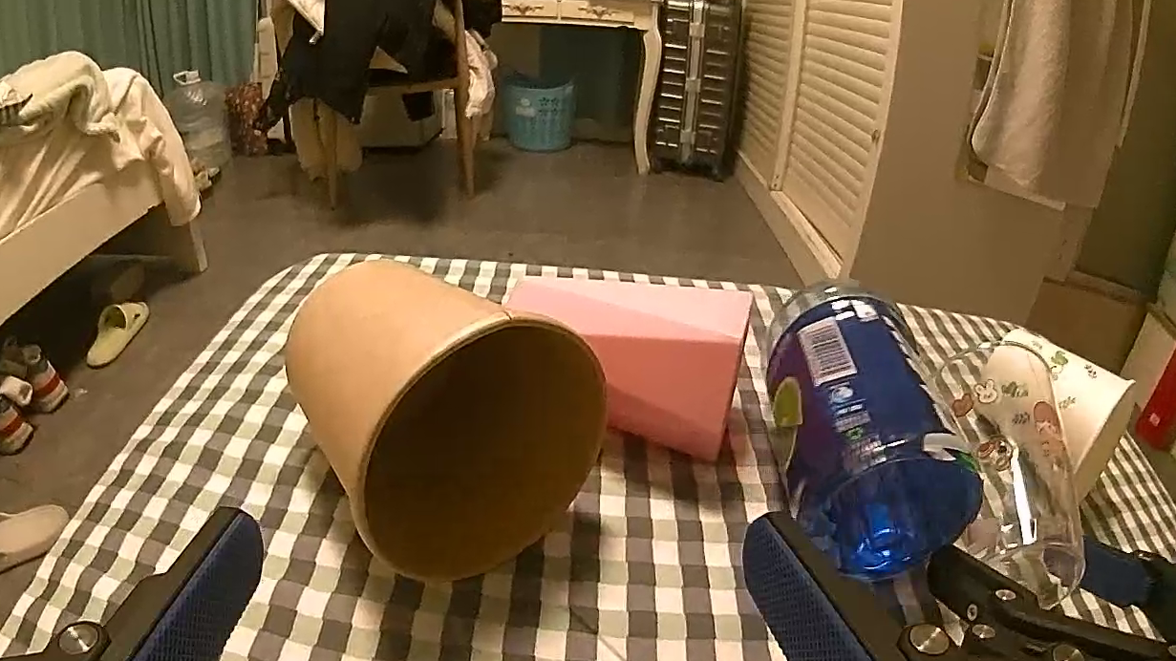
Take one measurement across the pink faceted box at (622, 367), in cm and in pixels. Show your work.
True span ≈ 5.8 cm
Opposite edges: (617, 430), (630, 282)
Apparent span = sqrt((630 - 617)^2 + (430 - 282)^2) = 149 px
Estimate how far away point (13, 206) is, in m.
0.803
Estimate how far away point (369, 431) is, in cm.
13.7
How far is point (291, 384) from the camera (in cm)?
20.1
